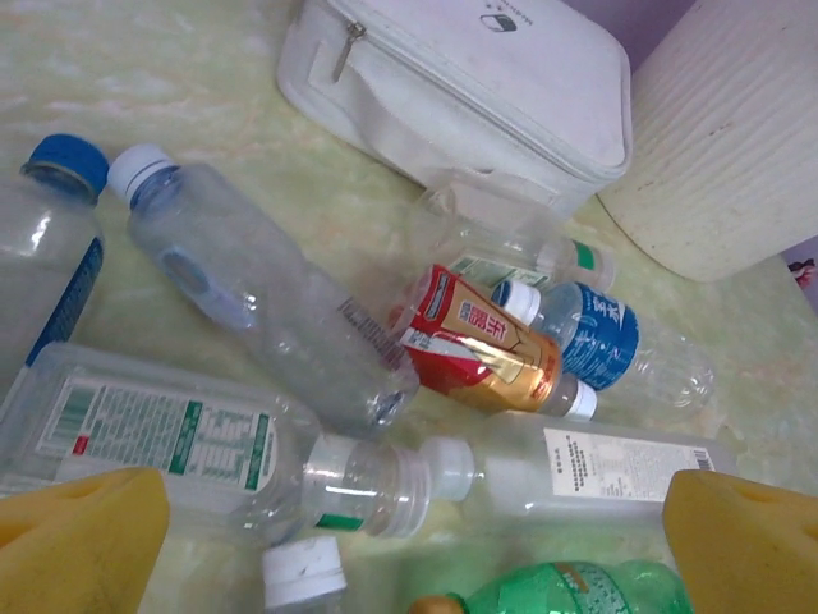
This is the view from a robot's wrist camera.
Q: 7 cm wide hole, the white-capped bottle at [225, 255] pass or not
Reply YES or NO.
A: YES.
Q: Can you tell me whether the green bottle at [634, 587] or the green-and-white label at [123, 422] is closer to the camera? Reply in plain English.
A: The green-and-white label is nearer the lens.
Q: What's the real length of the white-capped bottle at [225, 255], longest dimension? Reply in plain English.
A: close to 18.0 cm
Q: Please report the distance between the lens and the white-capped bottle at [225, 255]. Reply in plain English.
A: I'd say 23.2 cm.
